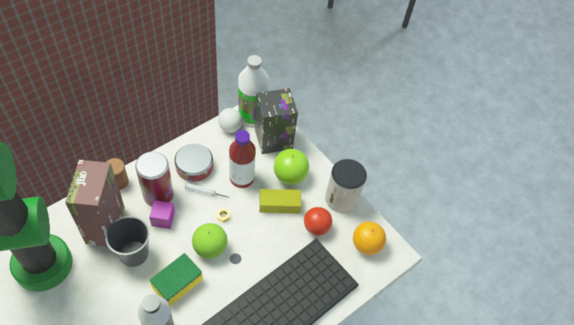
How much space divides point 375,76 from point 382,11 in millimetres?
442

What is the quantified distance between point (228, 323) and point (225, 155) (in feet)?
1.299

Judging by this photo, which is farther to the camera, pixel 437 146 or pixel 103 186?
pixel 437 146

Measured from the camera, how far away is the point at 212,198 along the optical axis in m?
1.242

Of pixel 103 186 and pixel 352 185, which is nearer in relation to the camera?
pixel 103 186

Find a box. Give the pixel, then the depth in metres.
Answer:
[94,200], 1.025 metres

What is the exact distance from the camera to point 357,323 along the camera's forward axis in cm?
195.5

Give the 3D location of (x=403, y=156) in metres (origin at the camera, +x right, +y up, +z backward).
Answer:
(0.480, 0.024, -2.363)

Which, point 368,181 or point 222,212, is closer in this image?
point 222,212

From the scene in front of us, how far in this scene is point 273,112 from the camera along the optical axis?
1.214 metres

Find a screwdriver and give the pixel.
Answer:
(202, 190)

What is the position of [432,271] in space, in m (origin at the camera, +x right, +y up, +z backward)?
(0.532, -0.399, -2.083)

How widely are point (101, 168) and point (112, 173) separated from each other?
3.0 centimetres

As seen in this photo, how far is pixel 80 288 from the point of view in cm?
111.0

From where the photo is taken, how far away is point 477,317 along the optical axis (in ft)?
6.556

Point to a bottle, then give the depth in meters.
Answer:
[154,311], 0.963 meters

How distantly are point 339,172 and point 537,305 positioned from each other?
4.170ft

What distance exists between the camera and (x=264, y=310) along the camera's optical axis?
1.095m

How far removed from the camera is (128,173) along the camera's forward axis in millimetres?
1262

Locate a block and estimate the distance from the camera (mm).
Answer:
[162,214], 1166 mm

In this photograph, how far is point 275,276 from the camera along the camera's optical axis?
3.735 feet
